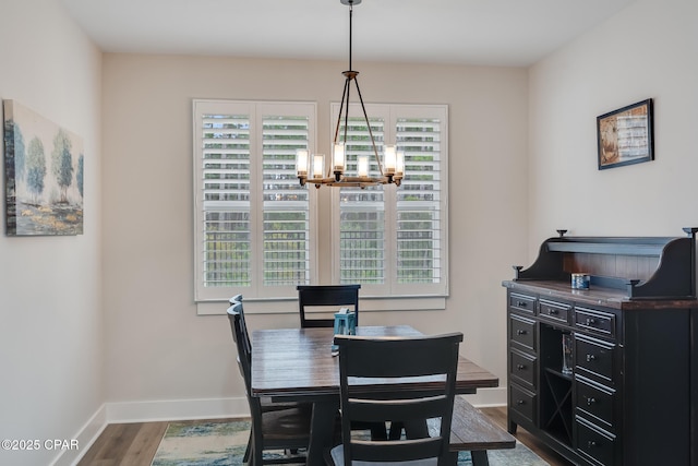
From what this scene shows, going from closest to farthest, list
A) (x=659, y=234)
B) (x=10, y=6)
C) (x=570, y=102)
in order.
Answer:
(x=10, y=6) < (x=659, y=234) < (x=570, y=102)

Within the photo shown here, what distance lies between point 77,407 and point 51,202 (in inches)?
55.3

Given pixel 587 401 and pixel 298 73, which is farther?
pixel 298 73

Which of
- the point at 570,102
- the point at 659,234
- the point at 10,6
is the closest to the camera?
the point at 10,6

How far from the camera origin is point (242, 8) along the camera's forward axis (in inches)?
136

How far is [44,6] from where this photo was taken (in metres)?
3.07

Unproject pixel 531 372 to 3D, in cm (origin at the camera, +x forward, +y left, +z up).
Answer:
(367, -120, -91)

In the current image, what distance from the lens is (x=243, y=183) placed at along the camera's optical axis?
14.3ft

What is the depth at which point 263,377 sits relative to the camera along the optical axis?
252 cm

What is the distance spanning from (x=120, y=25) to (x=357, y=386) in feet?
9.48

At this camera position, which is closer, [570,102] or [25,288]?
[25,288]

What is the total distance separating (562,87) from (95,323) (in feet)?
12.6

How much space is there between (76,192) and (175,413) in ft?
6.12

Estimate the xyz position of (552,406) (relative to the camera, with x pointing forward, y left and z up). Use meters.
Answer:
(3.58, -1.30, -1.11)

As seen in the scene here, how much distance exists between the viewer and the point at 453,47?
13.8 feet

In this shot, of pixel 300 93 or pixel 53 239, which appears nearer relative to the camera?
pixel 53 239

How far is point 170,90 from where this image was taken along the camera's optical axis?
4.32 meters

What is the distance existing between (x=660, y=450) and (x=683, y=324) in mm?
629

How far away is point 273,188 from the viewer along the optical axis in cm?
440

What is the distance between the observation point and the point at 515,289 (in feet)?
12.7

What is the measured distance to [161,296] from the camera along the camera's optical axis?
433 centimetres

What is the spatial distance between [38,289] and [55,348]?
0.44 meters

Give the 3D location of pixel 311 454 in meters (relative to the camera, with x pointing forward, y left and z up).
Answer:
(2.55, 0.17, -1.01)
